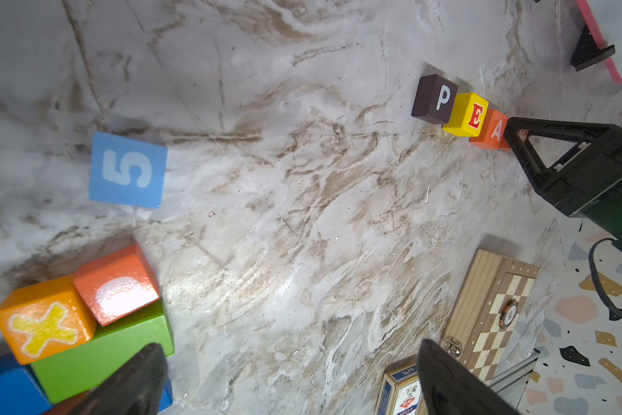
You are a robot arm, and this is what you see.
Would denying that the plain yellow cube at (465, 124) is to the right of the long green block at (71, 372) be a mistake?
Answer:
yes
Measuring distance in pixels from the image's bottom edge, which of the plain yellow cube at (465, 124) or the long green block at (71, 372) is farther?
Answer:
the plain yellow cube
Suppose a hand passes sideways just in front of the lens, blocking the long green block at (71, 372) later than the dark brown block at (437, 89). From which side, left or right, did it enter?
Answer:
right
If the left half of the photo were blacked out, could you still see the plain yellow cube at (465, 124)?
Answer:
yes
